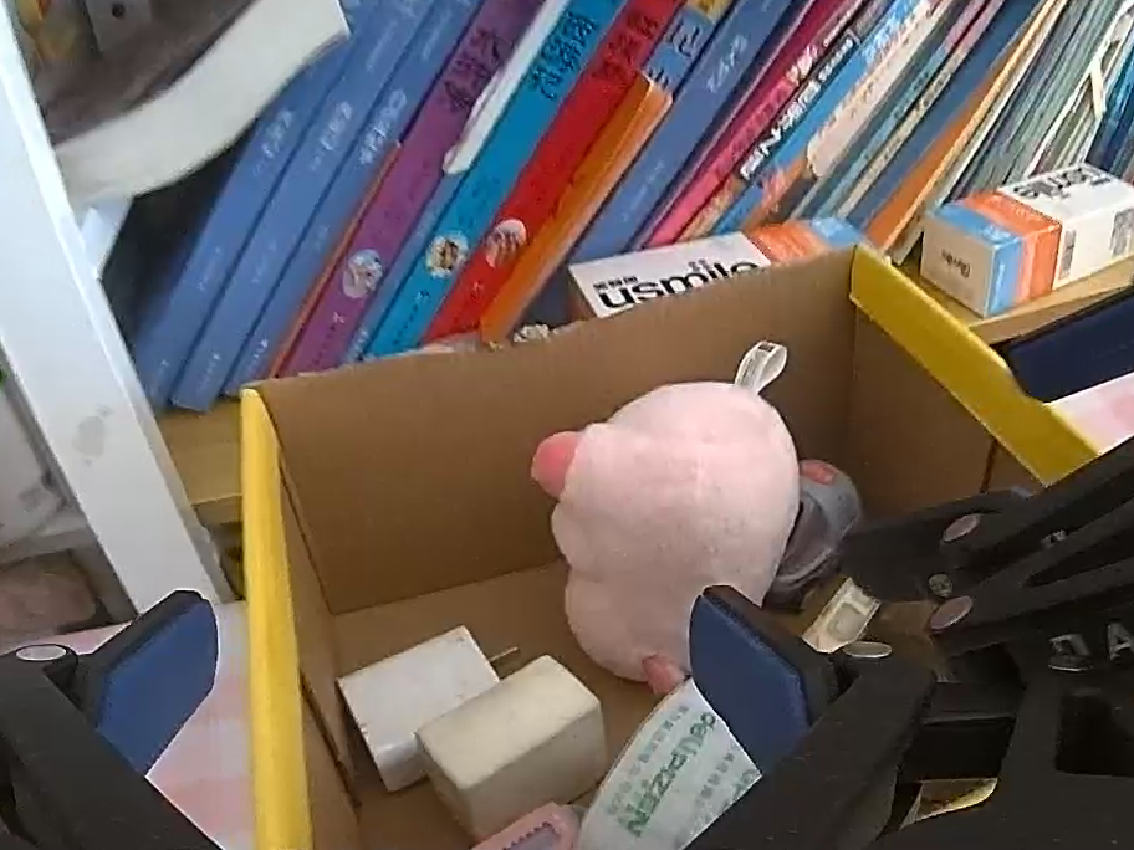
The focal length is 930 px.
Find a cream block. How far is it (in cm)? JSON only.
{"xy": [517, 741], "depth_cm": 26.4}
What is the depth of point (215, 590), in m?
0.385
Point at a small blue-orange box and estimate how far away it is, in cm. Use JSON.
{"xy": [1033, 237], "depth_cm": 39.1}
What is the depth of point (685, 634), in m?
0.283
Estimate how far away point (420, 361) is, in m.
0.315
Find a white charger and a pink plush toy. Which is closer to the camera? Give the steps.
White charger: at (412, 697), depth ≈ 30.0 cm
Pink plush toy: at (673, 505), depth ≈ 26.4 cm
Depths: 26.4 < 30.0
Closer: pink plush toy
